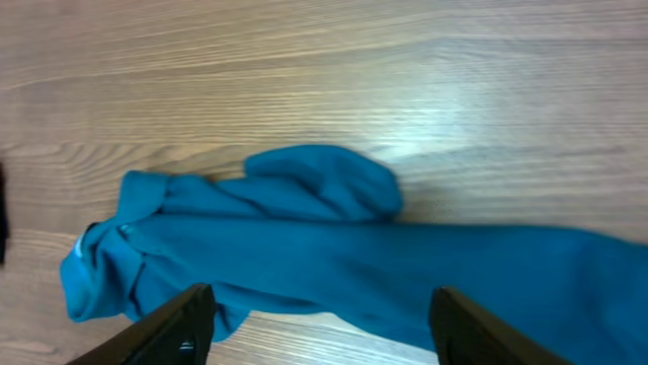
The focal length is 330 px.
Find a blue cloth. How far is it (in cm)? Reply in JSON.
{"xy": [285, 234], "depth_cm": 31.6}
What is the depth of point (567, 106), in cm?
27.9
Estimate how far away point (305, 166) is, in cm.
32.6
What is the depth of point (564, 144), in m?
0.280
